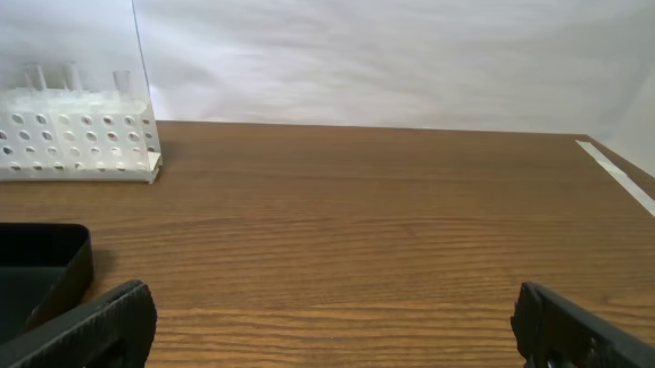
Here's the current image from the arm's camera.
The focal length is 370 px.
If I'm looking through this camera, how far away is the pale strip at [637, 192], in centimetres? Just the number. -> 51.8
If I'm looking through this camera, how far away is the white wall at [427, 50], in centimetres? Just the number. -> 58.2
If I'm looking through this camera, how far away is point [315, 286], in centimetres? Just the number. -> 32.6
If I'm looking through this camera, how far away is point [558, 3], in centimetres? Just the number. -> 56.1
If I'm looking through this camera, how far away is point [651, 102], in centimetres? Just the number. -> 63.3
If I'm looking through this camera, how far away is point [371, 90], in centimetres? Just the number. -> 61.1
